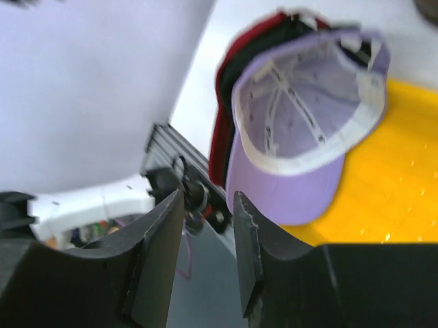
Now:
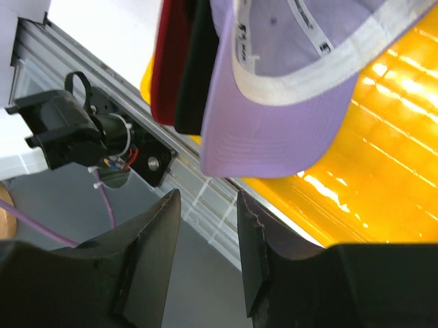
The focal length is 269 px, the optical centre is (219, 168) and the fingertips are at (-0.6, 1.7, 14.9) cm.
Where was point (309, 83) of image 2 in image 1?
[310, 161]
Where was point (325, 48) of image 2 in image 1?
[321, 139]
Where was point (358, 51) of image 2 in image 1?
[343, 140]
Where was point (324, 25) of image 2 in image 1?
[322, 125]
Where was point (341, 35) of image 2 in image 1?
[332, 131]
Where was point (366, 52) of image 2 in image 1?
[348, 140]
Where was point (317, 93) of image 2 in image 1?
[316, 167]
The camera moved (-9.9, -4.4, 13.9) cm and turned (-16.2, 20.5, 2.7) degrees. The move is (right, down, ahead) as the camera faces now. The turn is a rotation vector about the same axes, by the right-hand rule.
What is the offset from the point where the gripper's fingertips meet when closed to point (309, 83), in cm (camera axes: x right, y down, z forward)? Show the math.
Match in image 1: (310, 161)
Lens distortion: small
With the camera's turn undone = (310, 161) rotated by (16.2, -20.5, -2.7) degrees = (210, 82)
Disparity in x = 210 - 309 = -99 px
Pixels from centre = 210 - 219 = -9 px
Depth = (focal length × move right - pixels from centre × move ahead) / disparity = (269 × (-9.9) - (-9) × 13.9) / (-99) = (-2663.1 - (-125.1)) / (-99) = -2538 / (-99) = 25.6 cm
Right of the camera = (x - centre x) × depth / focal length = (309 - 219) × 25.6 / 269 = 8.6 cm
Down from the camera = (y - centre y) × depth / focal length = (83 - 168) × 25.6 / 269 = -8.1 cm
Offset = (right, down, depth) - fingertips = (8.6, -8.1, 25.6) - (-0.6, 1.7, 14.9) = (9.2, -9.8, 10.7) cm
Would closing now pinch that exact spot? no
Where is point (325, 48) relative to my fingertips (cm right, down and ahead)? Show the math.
Match in image 1: (321, 139)
Lens distortion: small
With the camera's turn undone = (321, 139) rotated by (16.2, -20.5, -2.7) degrees = (220, 59)
Disparity in x = 220 - 325 = -105 px
Pixels from centre = 220 - 219 = 1 px
Depth = (focal length × move right - pixels from centre × move ahead) / disparity = (269 × (-9.9) - 1 × 13.9) / (-105) = (-2663.1 - 13.9) / (-105) = -2677 / (-105) = 25.5 cm
Right of the camera ≈ 10.1 cm
Down from the camera ≈ -11.5 cm
Offset = (right, down, depth) - fingertips = (10.1, -11.5, 25.5) - (-0.6, 1.7, 14.9) = (10.7, -13.2, 10.6) cm
Would closing now pinch that exact spot? no
